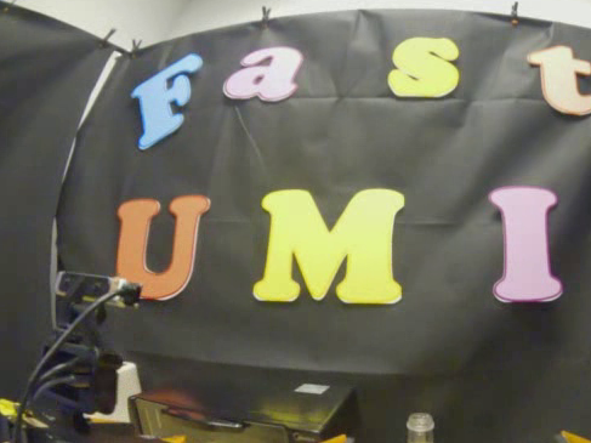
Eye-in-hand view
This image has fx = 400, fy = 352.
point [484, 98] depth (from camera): 89.2 cm.
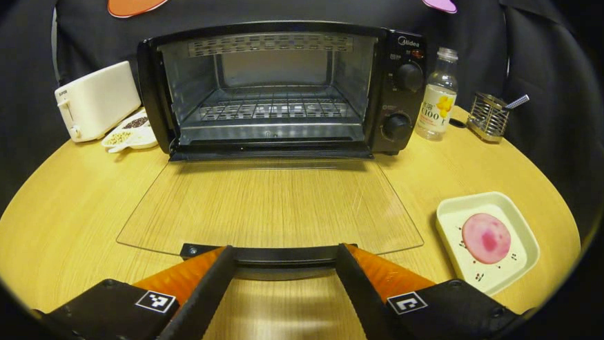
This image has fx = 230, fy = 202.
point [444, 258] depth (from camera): 16.1 cm.
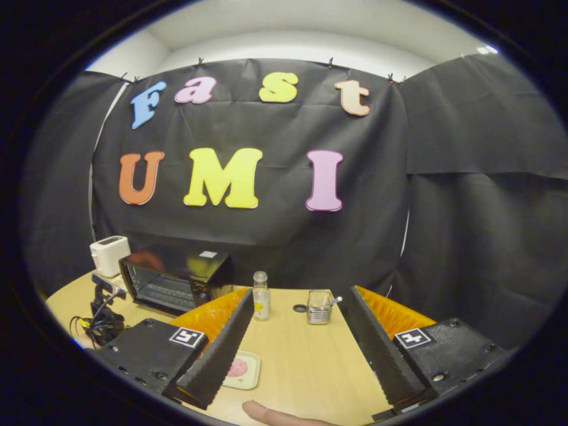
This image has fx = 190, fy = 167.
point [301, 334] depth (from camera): 44.7 cm.
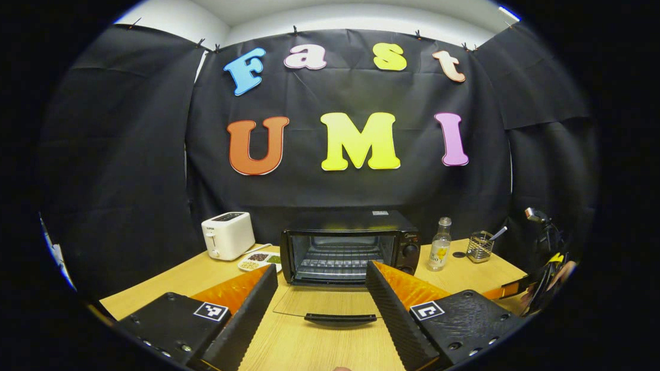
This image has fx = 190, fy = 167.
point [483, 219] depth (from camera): 67.3 cm.
